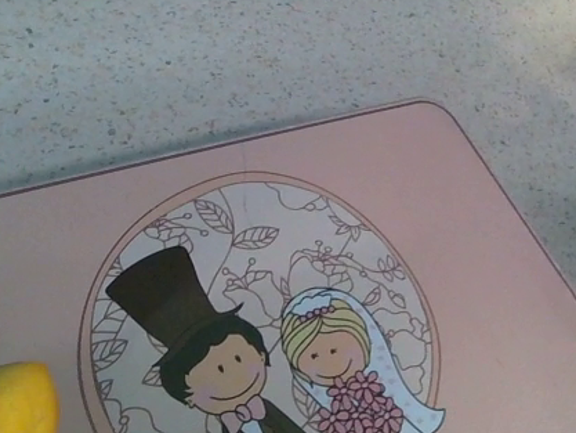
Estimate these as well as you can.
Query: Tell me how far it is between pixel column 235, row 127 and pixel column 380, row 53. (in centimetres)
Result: 13.6 cm
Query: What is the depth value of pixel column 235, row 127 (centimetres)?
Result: 31.8 cm
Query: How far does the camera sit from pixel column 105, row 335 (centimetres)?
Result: 16.1 cm
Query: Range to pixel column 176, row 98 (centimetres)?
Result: 31.7 cm
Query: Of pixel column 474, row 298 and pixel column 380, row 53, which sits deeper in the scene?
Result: Pixel column 380, row 53
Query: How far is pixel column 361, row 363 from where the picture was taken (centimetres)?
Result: 17.7 cm
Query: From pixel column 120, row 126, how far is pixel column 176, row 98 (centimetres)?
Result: 3.8 cm
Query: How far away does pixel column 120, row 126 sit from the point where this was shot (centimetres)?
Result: 29.8 cm
